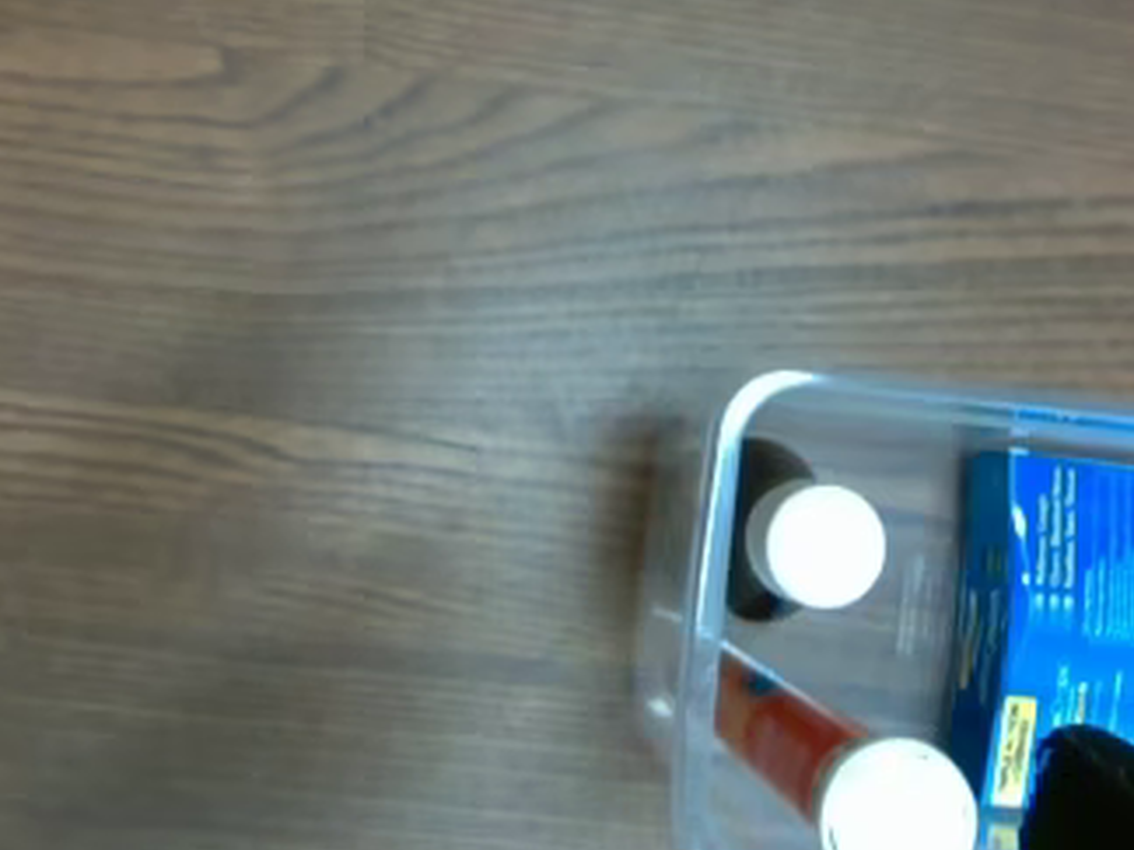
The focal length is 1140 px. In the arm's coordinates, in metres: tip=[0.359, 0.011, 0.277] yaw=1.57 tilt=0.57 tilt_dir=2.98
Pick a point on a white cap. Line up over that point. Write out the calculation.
White cap: at (901, 795)
Where the gripper would land: (389, 551)
Gap right in the picture ≈ 0.105 m
Gap up in the picture ≈ -0.042 m
Picture right, in the arm's axes = (cos(yaw), sin(yaw)) = (cos(1.57), sin(1.57)) = (0.001, 1.000)
Picture up, in the arm's axes = (-sin(yaw), cos(yaw)) = (-1.000, 0.001)
Move = gap right × picture right + gap up × picture up = 0.105 × (0.001, 1.000) + (-0.042) × (-1.000, 0.001) = (0.042, 0.105) m
Target = tip + move = (0.359, 0.011) + (0.042, 0.105) = (0.401, 0.116) m
Distance to move = √(0.042² + 0.105²) = 0.113 m
Lined up to begin with (within 0.02 m)? 0.113 ≥ 0.02, so no
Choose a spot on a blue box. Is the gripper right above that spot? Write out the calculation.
Blue box: at (1100, 540)
Where the gripper would land: (389, 551)
Gap right in the picture ≈ 0.224 m
Gap up in the picture ≈ 0.007 m
Picture right, in the arm's axes = (cos(yaw), sin(yaw)) = (cos(1.57), sin(1.57)) = (0.001, 1.000)
Picture up, in the arm's axes = (-sin(yaw), cos(yaw)) = (-1.000, 0.001)
Move = gap right × picture right + gap up × picture up = 0.224 × (0.001, 1.000) + 0.007 × (-1.000, 0.001) = (-0.007, 0.224) m
Target = tip + move = (0.359, 0.011) + (-0.007, 0.224) = (0.352, 0.235) m
Distance to move = √((-0.007)² + 0.224²) = 0.224 m
Lined up (within 0.02 m)? 0.224 ≥ 0.02, so no
